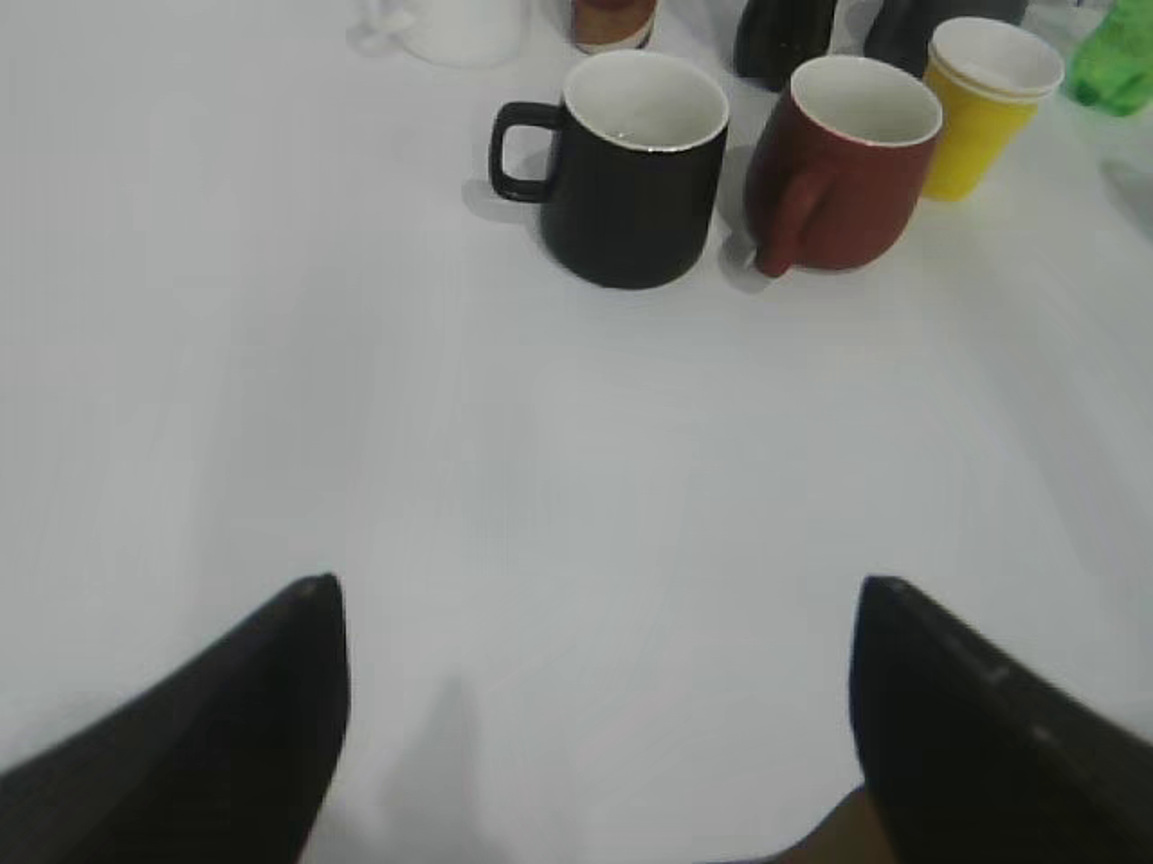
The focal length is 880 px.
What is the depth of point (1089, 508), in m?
0.396
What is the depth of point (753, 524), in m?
0.371
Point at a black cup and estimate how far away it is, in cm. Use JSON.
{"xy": [629, 164], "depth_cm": 39.5}
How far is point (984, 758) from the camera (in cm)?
8.4
